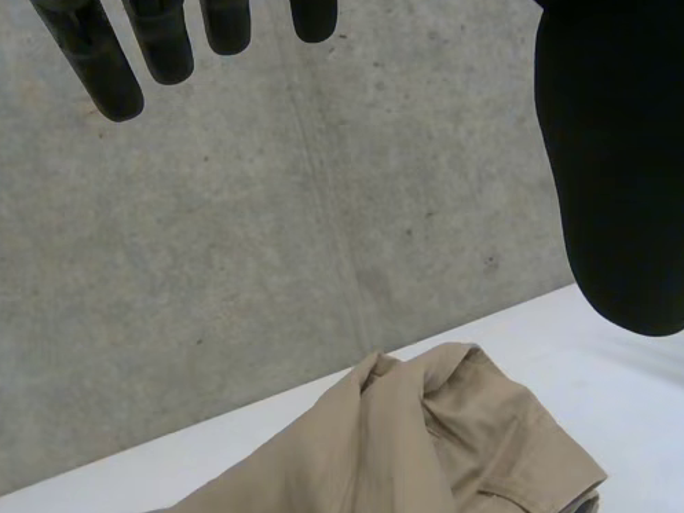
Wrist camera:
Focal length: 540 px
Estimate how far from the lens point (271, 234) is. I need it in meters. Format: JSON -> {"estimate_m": 0.694}
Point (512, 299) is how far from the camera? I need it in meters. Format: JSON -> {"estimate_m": 0.805}
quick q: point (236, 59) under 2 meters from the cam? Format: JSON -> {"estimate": true}
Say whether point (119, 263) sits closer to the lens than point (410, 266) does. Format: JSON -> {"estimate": true}
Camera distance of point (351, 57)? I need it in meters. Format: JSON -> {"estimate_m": 0.700}
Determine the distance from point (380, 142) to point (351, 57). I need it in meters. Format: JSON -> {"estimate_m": 0.117}
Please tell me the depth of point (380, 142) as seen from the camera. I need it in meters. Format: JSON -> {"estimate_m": 0.723}
